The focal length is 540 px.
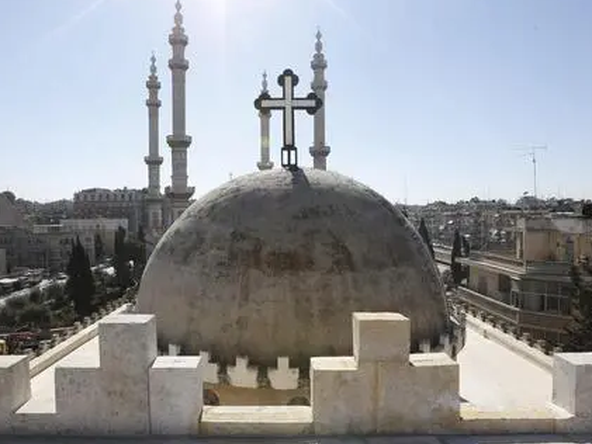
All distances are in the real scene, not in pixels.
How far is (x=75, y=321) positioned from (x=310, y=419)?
43430 millimetres

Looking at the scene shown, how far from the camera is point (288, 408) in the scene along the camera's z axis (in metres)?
4.83

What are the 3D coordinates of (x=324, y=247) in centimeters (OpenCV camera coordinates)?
(49, 45, 936)

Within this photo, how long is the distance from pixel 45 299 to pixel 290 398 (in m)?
48.9

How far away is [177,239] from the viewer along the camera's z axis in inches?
412

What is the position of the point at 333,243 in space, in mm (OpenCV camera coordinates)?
(664, 384, 9463)

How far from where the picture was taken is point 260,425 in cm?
446

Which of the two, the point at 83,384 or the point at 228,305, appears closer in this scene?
the point at 83,384

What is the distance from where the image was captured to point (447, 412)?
14.9ft

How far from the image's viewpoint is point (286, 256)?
9166 millimetres

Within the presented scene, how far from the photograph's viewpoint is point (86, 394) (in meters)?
4.39

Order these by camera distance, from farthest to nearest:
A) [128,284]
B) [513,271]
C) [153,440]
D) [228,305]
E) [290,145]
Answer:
[128,284], [513,271], [290,145], [228,305], [153,440]

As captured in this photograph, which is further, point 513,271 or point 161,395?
point 513,271

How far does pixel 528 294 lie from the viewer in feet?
99.2

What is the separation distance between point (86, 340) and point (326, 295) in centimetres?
824

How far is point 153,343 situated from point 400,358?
6.84ft

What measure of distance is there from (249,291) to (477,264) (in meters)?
30.1

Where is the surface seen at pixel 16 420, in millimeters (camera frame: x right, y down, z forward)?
(-2327, 1654, 4420)

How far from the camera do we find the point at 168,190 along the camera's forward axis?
61037mm

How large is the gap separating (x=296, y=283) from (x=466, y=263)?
31.2 m

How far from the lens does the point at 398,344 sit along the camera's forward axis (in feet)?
14.8

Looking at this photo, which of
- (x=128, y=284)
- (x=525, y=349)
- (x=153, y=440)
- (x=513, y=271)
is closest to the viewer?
(x=153, y=440)
